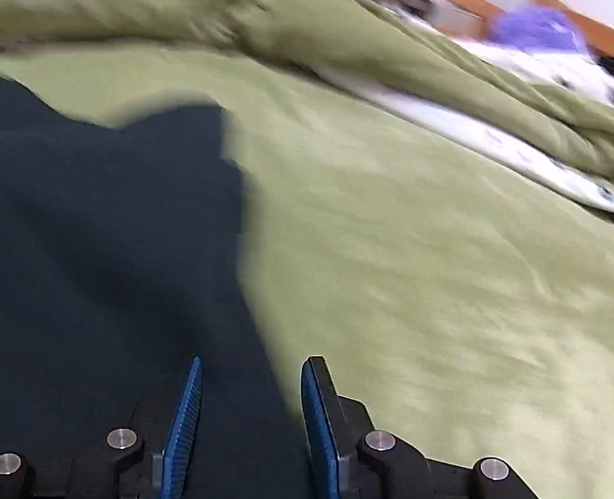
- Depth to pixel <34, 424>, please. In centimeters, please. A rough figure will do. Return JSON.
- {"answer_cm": 9}
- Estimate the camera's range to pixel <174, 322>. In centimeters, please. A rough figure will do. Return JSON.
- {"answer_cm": 12}
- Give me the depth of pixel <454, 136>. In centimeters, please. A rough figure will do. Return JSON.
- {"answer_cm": 48}
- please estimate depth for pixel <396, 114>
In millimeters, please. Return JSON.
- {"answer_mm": 494}
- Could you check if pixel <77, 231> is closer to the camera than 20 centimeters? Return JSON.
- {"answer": true}
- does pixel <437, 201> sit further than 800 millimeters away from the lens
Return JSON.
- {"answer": false}
